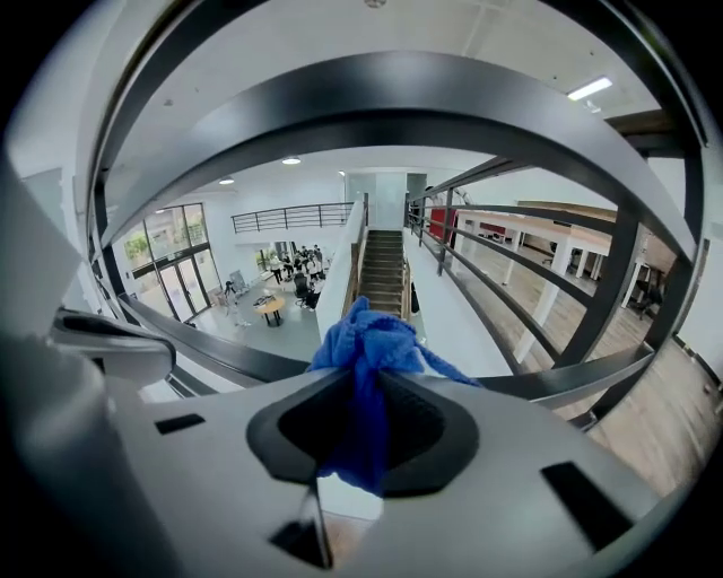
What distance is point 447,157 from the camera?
4.415m

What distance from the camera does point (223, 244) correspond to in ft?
21.194

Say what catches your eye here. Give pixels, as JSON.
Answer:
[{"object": "cloth", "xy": [367, 338]}]

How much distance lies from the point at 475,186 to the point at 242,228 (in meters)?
9.694

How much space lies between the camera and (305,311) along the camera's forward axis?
6.208 meters

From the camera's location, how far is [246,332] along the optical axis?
194.75 inches

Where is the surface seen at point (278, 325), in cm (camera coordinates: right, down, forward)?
(-288.0, 143.4, 532.9)

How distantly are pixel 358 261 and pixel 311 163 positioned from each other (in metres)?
4.141

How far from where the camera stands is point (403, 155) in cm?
470.4

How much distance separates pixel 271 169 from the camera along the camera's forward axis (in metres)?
5.479

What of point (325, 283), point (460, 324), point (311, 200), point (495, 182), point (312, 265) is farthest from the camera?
point (312, 265)

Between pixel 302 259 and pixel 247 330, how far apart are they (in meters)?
4.666

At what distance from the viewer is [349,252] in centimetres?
408.5

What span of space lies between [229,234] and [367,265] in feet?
22.816

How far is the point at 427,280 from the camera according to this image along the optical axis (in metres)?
1.864

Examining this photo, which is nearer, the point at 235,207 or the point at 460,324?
the point at 460,324

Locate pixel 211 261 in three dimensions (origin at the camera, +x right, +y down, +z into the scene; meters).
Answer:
(-6.798, -0.995, 6.109)

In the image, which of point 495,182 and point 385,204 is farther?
point 385,204
